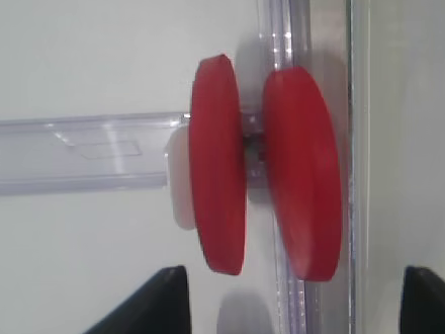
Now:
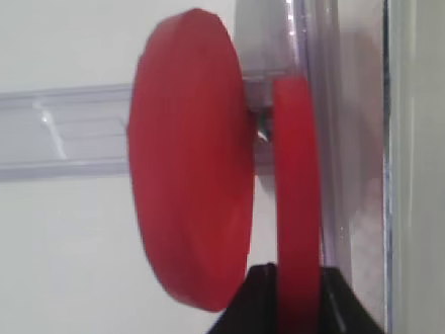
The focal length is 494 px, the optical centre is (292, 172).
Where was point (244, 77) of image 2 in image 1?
[241, 110]
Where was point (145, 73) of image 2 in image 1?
[195, 94]
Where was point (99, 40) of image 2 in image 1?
[123, 79]
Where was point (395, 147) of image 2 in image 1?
[355, 166]
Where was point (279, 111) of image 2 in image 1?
[284, 124]
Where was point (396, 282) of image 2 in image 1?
[356, 280]
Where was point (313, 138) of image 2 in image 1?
[309, 140]
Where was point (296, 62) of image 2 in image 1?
hidden
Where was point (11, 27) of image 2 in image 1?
[49, 66]
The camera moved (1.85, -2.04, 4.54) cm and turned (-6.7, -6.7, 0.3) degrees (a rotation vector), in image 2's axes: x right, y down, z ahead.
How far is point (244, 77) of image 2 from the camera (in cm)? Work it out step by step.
Match in image 1: (241, 110)
Lens distortion: small
With the camera's turn undone = (241, 110) rotated by (6.7, 6.7, -0.3) degrees = (298, 51)
Shift in x = 298 - 244 = 54 px
Pixels from centre = 298 - 292 = 6 px
Depth = (focal length * move right - pixels from centre * move ahead) / shift = (494 * 1.85 - 6 * 4.54) / 54 = (913.9 - 27.24) / 54 = 886.66 / 54 = 16.4 cm
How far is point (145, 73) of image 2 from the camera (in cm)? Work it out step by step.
Match in image 1: (195, 94)
Lens distortion: small
With the camera's turn undone = (195, 94) rotated by (6.7, 6.7, -0.3) degrees = (252, 35)
Shift in x = 252 - 145 = 107 px
Pixels from centre = 252 - 292 = -40 px
Depth = (focal length * move right - pixels from centre * move ahead) / shift = (494 * 1.85 - (-40) * 4.54) / 107 = (913.9 - (-181.6)) / 107 = 1095.5 / 107 = 10.2 cm
